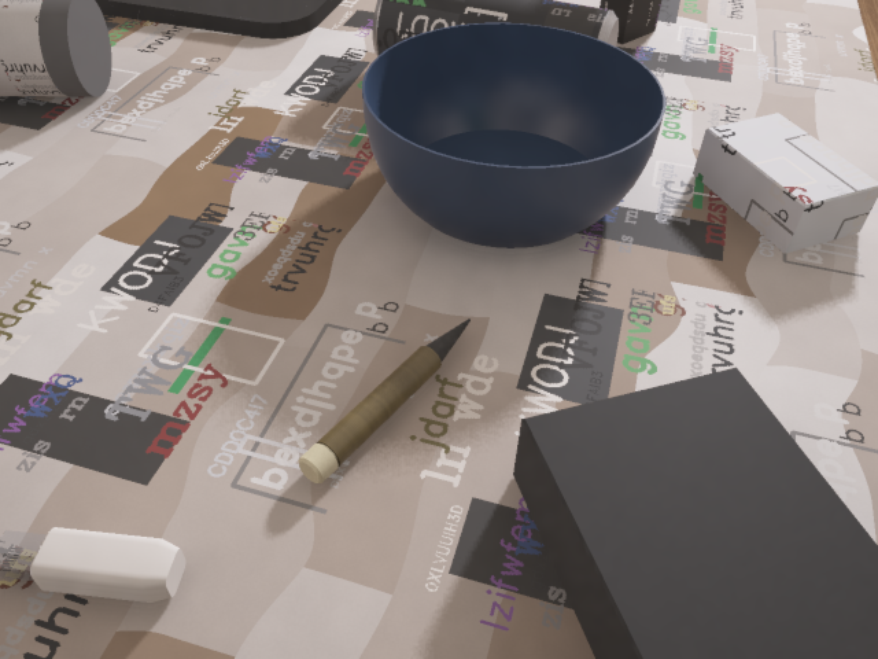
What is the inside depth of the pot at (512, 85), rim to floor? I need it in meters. about 0.051 metres
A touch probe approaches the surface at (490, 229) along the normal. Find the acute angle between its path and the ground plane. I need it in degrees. about 25 deg
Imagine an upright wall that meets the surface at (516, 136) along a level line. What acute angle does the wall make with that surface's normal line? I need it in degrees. about 2 deg
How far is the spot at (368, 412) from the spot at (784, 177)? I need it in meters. about 0.219 metres
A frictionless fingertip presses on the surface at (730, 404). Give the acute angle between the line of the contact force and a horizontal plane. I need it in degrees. about 90 deg
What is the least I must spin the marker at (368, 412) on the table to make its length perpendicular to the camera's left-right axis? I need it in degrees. about 36 deg
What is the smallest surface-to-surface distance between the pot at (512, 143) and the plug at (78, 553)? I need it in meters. about 0.168 metres
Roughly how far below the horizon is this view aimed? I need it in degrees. about 45 deg
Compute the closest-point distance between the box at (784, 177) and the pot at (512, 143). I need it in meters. about 0.034 metres
